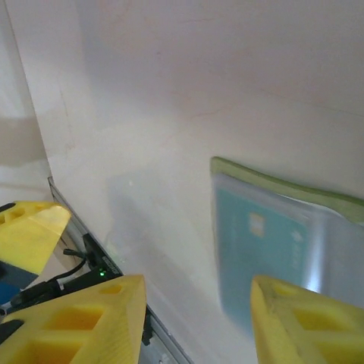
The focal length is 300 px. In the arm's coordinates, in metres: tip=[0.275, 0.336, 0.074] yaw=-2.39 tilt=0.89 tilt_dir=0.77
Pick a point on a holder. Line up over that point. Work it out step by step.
Holder: pixel (333, 201)
Spot straight below the gripper: (301, 224)
Gap right in the image ≈ 0.009 m
Gap up in the image ≈ 0.014 m
Image right, in the arm's axes = (cos(yaw), sin(yaw)) = (cos(-2.39), sin(-2.39)) = (-0.731, -0.683)
Image up, in the arm's axes = (-sin(yaw), cos(yaw)) = (0.683, -0.731)
Move = gap right × image right + gap up × image up = 0.009 × (-0.731, -0.683) + 0.014 × (0.683, -0.731) = (0.003, -0.016) m
Goal = tip + move = (0.275, 0.336) + (0.003, -0.016) = (0.278, 0.320) m
Length of the move = √(0.003² + (-0.016)²) = 0.016 m
Lined up to begin with (within 0.02 m)? 0.016 < 0.02, so yes
